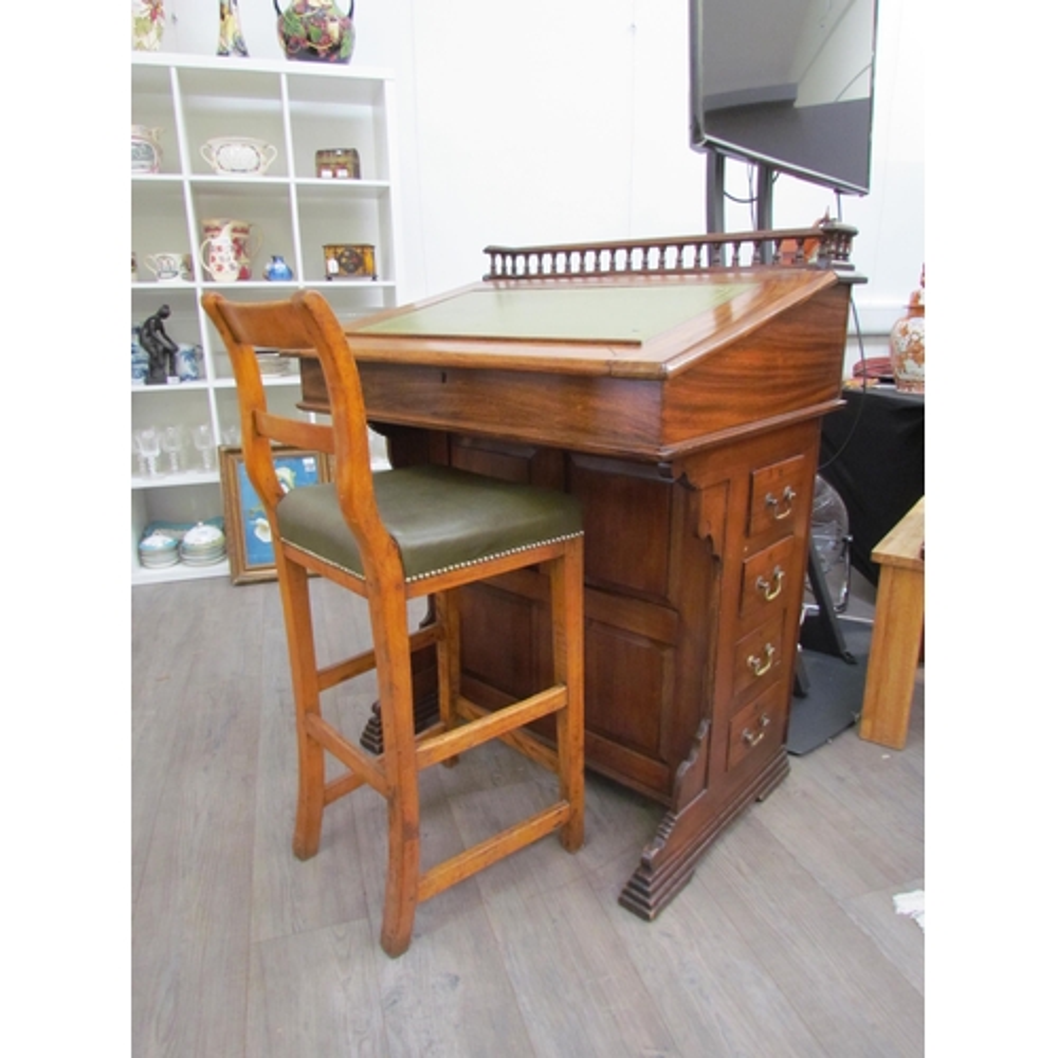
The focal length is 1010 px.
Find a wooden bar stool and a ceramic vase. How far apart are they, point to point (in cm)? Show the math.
Wooden bar stool: pixel (394, 572), depth ≈ 149.5 cm
Ceramic vase: pixel (910, 343), depth ≈ 265.3 cm
Difference across the image ≈ 132.2 cm
Depth difference = 265.3 - 149.5 = 115.8 cm
Total distance = √(difference across the image² + depth difference²) = √(132.2² + 115.8²) = 175.7 cm
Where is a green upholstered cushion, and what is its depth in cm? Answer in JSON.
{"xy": [432, 519], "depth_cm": 155.6}
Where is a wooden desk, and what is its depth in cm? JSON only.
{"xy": [652, 496], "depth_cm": 175.5}
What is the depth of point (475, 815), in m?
1.93
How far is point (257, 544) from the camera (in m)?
3.11
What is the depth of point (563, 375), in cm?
148.3
